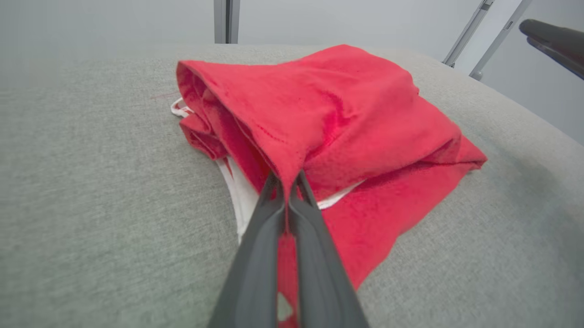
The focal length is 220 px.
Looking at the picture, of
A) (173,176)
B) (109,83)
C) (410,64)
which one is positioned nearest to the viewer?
(173,176)

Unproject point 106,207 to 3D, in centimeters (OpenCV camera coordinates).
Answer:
(-9.6, 2.5, 11.3)

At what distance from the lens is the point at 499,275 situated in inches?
5.68

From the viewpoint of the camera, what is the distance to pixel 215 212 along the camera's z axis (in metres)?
0.125

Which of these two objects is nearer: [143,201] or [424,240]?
[143,201]

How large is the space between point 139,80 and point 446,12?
3.441 feet

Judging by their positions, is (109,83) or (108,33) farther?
(108,33)

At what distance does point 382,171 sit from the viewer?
5.55 inches

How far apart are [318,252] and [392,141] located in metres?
0.107

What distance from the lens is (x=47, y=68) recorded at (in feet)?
0.615

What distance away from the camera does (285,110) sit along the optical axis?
125 mm

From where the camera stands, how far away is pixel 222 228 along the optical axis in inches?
4.71

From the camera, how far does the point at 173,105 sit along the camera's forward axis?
0.174 metres

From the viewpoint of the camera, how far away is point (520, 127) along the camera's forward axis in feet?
1.095

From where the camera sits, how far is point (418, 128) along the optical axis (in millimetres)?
160

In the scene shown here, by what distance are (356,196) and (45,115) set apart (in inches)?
8.60

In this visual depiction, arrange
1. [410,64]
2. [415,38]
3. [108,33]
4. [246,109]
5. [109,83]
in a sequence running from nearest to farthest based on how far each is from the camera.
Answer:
[246,109], [109,83], [410,64], [108,33], [415,38]

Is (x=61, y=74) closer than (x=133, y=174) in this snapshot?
No

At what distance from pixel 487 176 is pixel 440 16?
881 mm

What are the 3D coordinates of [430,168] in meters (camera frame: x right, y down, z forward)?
(0.112, 0.007, 0.179)

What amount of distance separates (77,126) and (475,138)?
14.88 inches

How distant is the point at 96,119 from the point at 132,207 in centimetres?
8.3

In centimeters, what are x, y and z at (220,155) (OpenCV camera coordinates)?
(-4.6, -0.3, 14.4)
